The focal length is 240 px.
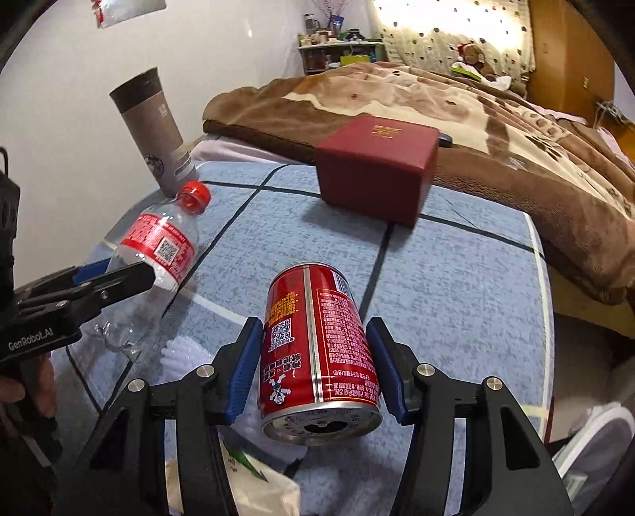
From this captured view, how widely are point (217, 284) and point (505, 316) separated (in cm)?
23.9

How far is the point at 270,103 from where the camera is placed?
22.32 inches

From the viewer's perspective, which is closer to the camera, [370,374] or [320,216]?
[370,374]

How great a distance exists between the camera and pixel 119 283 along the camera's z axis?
0.355 ft

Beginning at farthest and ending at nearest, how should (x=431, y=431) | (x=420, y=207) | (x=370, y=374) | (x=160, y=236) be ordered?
(x=420, y=207), (x=160, y=236), (x=370, y=374), (x=431, y=431)

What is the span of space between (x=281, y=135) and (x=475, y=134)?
1.561 feet

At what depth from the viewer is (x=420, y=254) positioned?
0.190 m

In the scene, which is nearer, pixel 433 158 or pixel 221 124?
pixel 433 158

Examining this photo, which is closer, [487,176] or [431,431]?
[431,431]

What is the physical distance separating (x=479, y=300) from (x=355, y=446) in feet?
0.446

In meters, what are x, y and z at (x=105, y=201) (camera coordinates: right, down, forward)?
(-0.922, -0.280, 0.779)

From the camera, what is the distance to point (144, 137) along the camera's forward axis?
0.241 metres

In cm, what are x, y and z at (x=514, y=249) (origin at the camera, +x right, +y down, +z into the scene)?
(19.5, -1.4, 17.4)

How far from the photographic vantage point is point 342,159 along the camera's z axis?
198 mm

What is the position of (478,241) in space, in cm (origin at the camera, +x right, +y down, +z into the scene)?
(15.4, -2.0, 18.7)

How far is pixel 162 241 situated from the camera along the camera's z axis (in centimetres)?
15.8

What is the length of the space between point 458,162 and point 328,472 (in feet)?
1.580

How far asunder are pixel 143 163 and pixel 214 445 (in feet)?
4.164

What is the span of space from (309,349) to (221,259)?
0.529 feet

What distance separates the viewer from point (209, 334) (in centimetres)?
17.4

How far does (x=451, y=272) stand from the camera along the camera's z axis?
0.174m

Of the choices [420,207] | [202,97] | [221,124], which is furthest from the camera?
[202,97]

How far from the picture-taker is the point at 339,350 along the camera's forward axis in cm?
9.0
